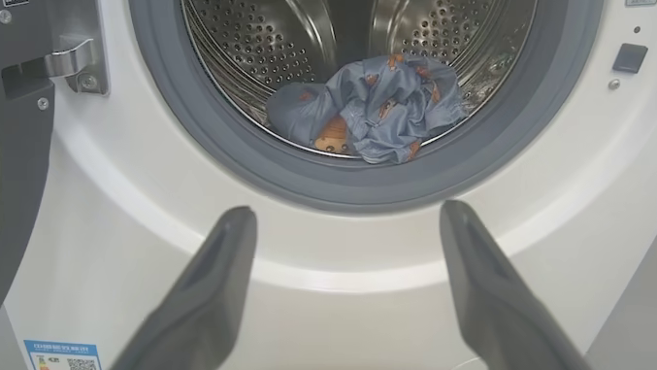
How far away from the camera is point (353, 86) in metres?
0.455

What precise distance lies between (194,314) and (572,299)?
0.478 meters

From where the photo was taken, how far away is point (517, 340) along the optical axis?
68 millimetres

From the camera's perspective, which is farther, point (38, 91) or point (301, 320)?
point (301, 320)

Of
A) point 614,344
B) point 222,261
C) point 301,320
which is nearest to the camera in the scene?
point 222,261

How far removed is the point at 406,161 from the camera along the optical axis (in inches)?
17.15

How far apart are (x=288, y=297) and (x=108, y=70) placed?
243 mm

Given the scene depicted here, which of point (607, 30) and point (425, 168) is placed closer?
point (607, 30)

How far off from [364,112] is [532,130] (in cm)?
16.3

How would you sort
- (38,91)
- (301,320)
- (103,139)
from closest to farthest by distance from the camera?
(38,91) → (103,139) → (301,320)

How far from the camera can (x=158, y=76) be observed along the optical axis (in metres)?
0.342

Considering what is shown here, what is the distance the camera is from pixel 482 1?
0.660 m

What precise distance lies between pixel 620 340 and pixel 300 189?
0.627 meters

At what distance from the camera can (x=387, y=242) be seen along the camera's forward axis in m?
0.434

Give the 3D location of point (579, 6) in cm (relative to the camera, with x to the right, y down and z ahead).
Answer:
(18.2, -12.9, 31.9)

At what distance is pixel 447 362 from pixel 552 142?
0.877 feet

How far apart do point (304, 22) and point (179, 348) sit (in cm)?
65.1

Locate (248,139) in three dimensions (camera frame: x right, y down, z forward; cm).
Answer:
(-6.4, -3.7, 39.4)

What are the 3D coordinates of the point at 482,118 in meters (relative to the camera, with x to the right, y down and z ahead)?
(0.140, -0.059, 0.412)

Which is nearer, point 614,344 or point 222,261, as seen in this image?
point 222,261

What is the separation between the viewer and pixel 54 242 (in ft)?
1.313

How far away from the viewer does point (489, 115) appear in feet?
1.332

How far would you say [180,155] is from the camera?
0.380 meters
